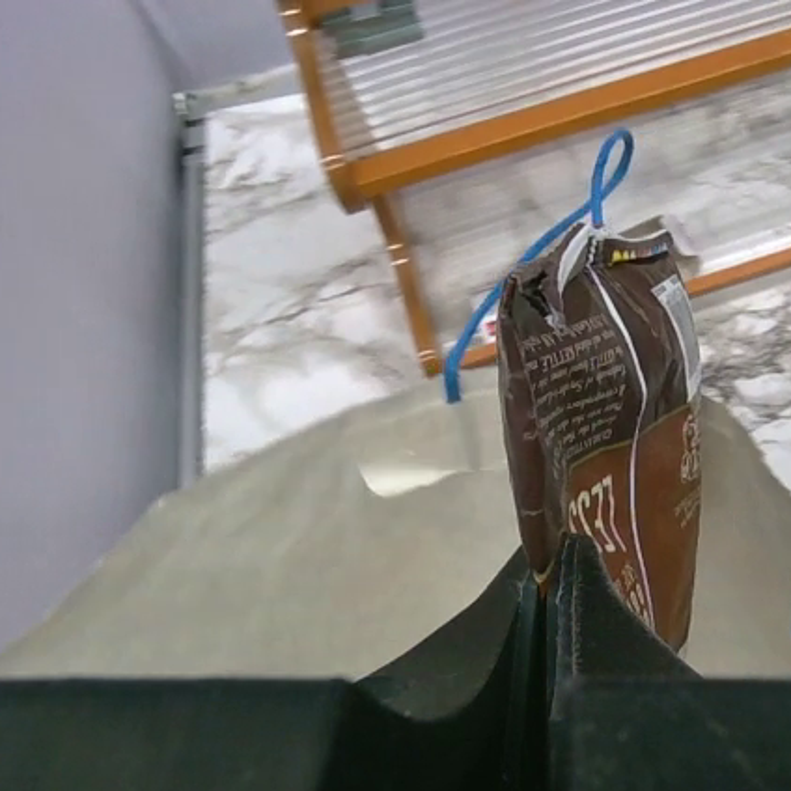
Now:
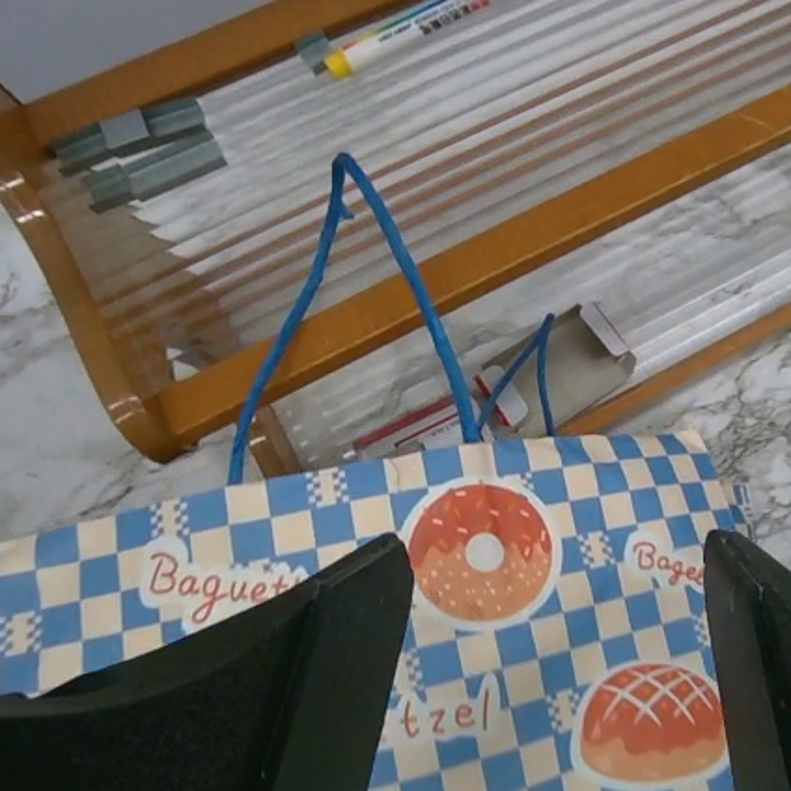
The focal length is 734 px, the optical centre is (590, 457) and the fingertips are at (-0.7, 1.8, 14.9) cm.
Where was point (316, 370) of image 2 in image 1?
[453, 160]
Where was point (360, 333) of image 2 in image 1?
[487, 138]
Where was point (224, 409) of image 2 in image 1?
[389, 174]
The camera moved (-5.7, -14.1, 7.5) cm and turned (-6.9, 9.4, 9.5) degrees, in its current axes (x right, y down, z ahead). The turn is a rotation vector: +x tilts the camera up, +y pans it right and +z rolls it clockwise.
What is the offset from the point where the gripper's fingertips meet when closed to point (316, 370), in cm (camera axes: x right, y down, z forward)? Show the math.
In image 1: (453, 160)
Lens distortion: small
With the camera's turn undone = (453, 160) rotated by (6.9, -9.4, -9.5) degrees = (250, 73)
Disparity in y = 73 - 370 = -297 px
Pixels from centre = 73 - 457 = -384 px
Depth = (focal length · move down - pixels from centre · move ahead) / disparity = (734 · (-14.1) - (-384) · 7.5) / (-297) = (-10349.4 - (-2880)) / (-297) = -7469.4 / (-297) = 25.1 cm
Right of the camera = (x - centre x) · depth / focal length = (316 - 590) · 25.1 / 734 = -9.4 cm
Down from the camera = (y - centre y) · depth / focal length = (370 - 457) · 25.1 / 734 = -3.0 cm
Offset = (right, down, depth) - fingertips = (-9.4, -3.0, 25.1) - (-0.7, 1.8, 14.9) = (-8.7, -4.8, 10.2) cm
Between the fingers? no
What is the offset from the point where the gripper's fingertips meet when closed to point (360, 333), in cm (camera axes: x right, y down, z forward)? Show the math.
In image 1: (487, 138)
Lens distortion: small
With the camera's turn undone = (487, 138) rotated by (6.9, -9.4, -9.5) degrees = (284, 44)
Disparity in y = 44 - 333 = -289 px
Pixels from centre = 44 - 457 = -413 px
Depth = (focal length · move down - pixels from centre · move ahead) / disparity = (734 · (-14.1) - (-413) · 7.5) / (-289) = (-10349.4 - (-3097.5)) / (-289) = -7251.9 / (-289) = 25.1 cm
Right of the camera = (x - centre x) · depth / focal length = (360 - 590) · 25.1 / 734 = -7.9 cm
Down from the camera = (y - centre y) · depth / focal length = (333 - 457) · 25.1 / 734 = -4.2 cm
Offset = (right, down, depth) - fingertips = (-7.9, -4.2, 25.1) - (-0.7, 1.8, 14.9) = (-7.2, -6.0, 10.2) cm
Between the fingers? no
